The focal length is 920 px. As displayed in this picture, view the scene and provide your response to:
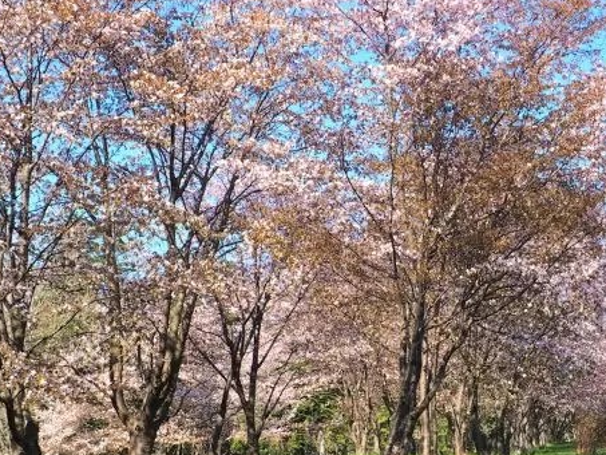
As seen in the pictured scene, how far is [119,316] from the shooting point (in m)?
17.8

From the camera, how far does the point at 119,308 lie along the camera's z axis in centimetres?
1842

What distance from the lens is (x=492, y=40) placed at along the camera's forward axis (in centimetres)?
1637

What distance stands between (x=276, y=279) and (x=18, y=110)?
10.5m

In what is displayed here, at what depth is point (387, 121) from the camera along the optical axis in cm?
1556

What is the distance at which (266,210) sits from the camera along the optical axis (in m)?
19.1

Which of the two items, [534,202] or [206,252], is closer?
[534,202]

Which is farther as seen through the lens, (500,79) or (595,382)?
(595,382)

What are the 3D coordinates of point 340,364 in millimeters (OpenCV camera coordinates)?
(1620, 5862, 39468)

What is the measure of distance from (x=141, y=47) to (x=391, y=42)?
6.12m

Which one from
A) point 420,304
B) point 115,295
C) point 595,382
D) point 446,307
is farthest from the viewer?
point 595,382

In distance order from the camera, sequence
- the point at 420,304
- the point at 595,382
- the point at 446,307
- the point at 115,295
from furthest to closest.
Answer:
the point at 595,382 → the point at 446,307 → the point at 115,295 → the point at 420,304

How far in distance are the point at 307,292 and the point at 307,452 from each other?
153 feet

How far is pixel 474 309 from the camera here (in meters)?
16.3

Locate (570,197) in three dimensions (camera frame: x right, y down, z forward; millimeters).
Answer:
(4759, -535, 16065)

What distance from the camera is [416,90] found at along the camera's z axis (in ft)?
49.3

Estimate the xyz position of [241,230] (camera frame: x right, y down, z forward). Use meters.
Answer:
(-1.42, 0.07, 21.51)

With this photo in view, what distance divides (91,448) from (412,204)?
34637 millimetres

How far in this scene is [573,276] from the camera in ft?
59.4

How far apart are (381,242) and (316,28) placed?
4137 millimetres

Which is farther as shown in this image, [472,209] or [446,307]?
[446,307]

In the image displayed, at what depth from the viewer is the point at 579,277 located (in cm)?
1810

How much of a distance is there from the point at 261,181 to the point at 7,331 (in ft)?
17.7
